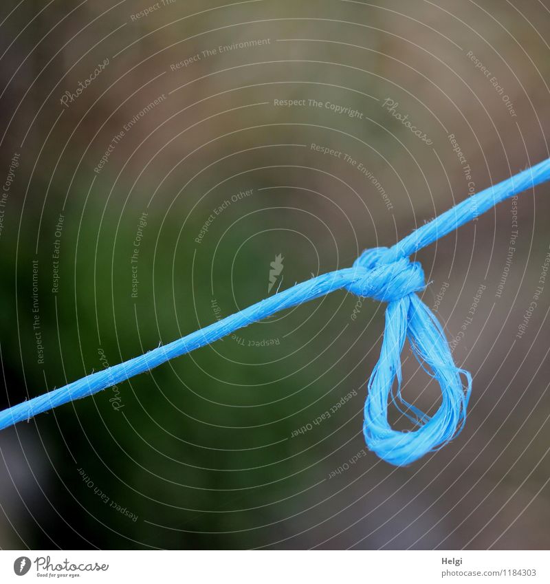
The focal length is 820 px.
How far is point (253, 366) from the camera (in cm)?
18.9
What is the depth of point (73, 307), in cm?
18.5
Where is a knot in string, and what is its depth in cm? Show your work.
Location: (387, 369)
Opposite edges: (385, 247), (422, 454)
Size in the image = sqrt((422 - 385)^2 + (454 - 247)^2) = 210 px
Actual size: about 4.0 cm
Depth = focal length * actual size / size in the image = 820 * 4.0 / 210 = 15.6 cm
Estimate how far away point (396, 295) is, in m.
0.156
